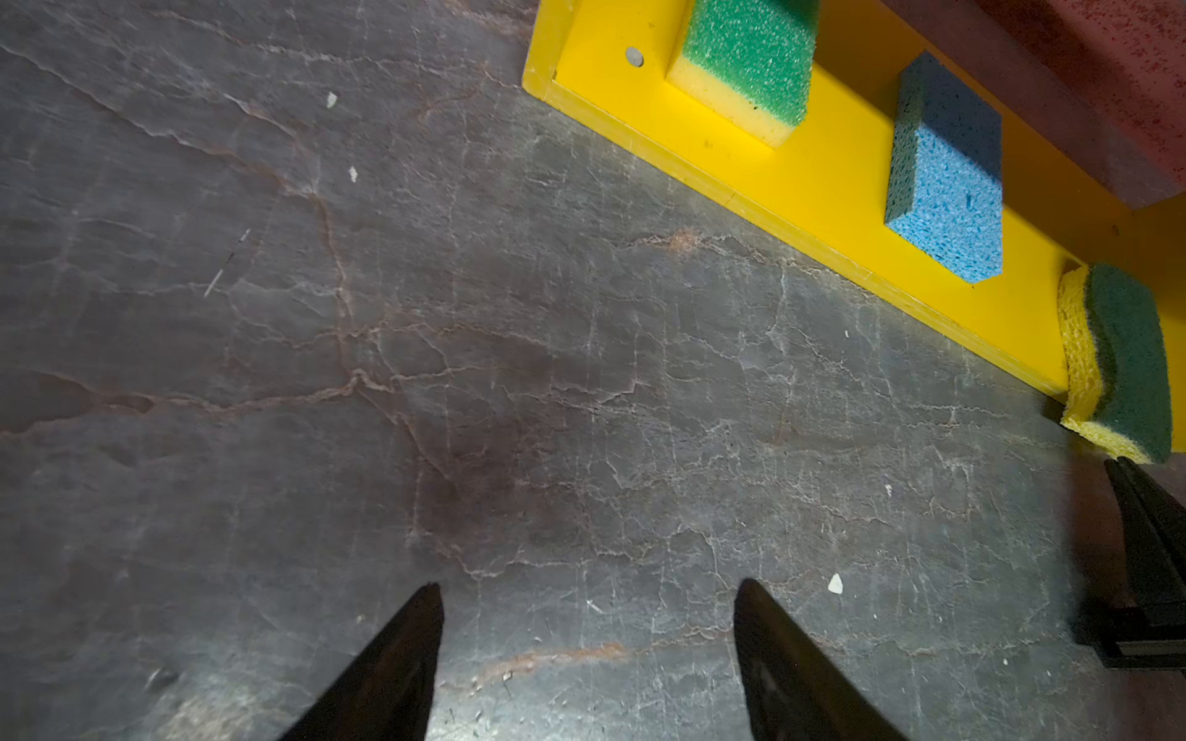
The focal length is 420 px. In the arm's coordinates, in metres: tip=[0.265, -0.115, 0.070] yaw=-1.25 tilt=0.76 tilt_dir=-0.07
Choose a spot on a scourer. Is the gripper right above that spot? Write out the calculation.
Scourer: at (747, 42)
Where the gripper would land: (524, 557)
Gap right in the picture ≈ 0.093 m
Gap up in the picture ≈ 0.213 m
Picture right, in the arm's axes = (cos(yaw), sin(yaw)) = (cos(-1.25), sin(-1.25)) = (0.315, -0.949)
Picture up, in the arm's axes = (-sin(yaw), cos(yaw)) = (0.949, 0.315)
Move = gap right * picture right + gap up * picture up = 0.093 * (0.315, -0.949) + 0.213 * (0.949, 0.315) = (0.231, -0.021) m
Goal = tip + move = (0.265, -0.115) + (0.231, -0.021) = (0.496, -0.136) m
Length of the move = sqrt(0.231^2 + (-0.021)^2) = 0.232 m
Lined up (within 0.02 m)? 0.232 >= 0.02, so no
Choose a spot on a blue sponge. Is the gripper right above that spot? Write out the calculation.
Blue sponge: at (945, 207)
Where the gripper would land: (524, 557)
Gap right in the picture ≈ 0.230 m
Gap up in the picture ≈ 0.163 m
Picture right, in the arm's axes = (cos(yaw), sin(yaw)) = (cos(-1.25), sin(-1.25)) = (0.315, -0.949)
Picture up, in the arm's axes = (-sin(yaw), cos(yaw)) = (0.949, 0.315)
Move = gap right * picture right + gap up * picture up = 0.230 * (0.315, -0.949) + 0.163 * (0.949, 0.315) = (0.227, -0.167) m
Goal = tip + move = (0.265, -0.115) + (0.227, -0.167) = (0.492, -0.282) m
Length of the move = sqrt(0.227^2 + (-0.167)^2) = 0.282 m
Lined up (within 0.02 m)? 0.282 >= 0.02, so no
